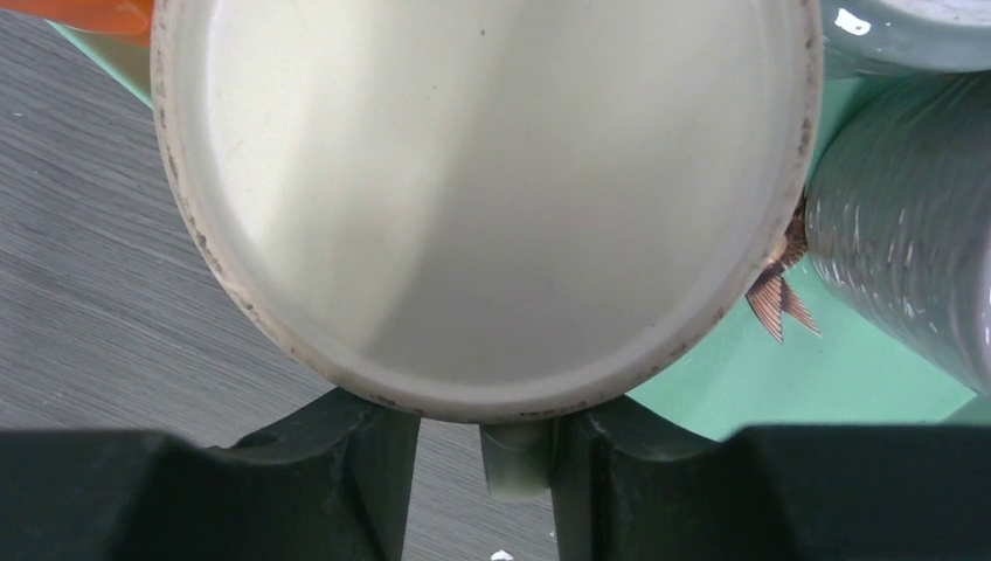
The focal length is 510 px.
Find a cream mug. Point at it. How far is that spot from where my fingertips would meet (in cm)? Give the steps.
Where the fingertips would meet: at (479, 348), depth ≈ 14.9 cm
Cream mug: at (486, 181), depth ≈ 8.1 cm
Ahead = object depth - fingertip depth = 8.1 - 14.9 = -6.8 cm
Right of the fingertips ≈ 0.3 cm
Down from the fingertips ≈ -3.5 cm
Distance = √(ahead² + right² + down²) = √((-6.8)² + 0.3² + (-3.5)²) = 7.7 cm
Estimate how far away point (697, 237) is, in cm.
8.0
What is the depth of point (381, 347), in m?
0.089
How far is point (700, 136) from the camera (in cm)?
7.7
